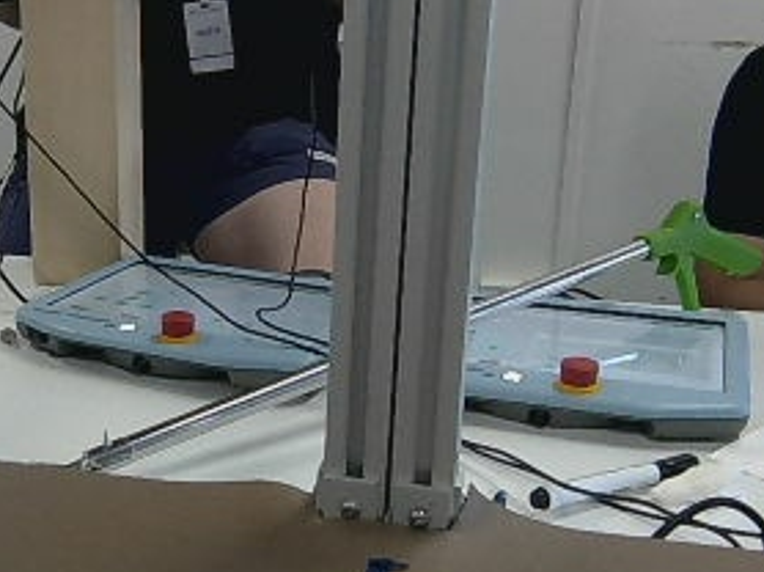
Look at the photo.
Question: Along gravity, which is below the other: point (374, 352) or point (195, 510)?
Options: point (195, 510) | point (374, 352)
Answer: point (195, 510)

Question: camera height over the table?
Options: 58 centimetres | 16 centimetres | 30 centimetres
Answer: 30 centimetres

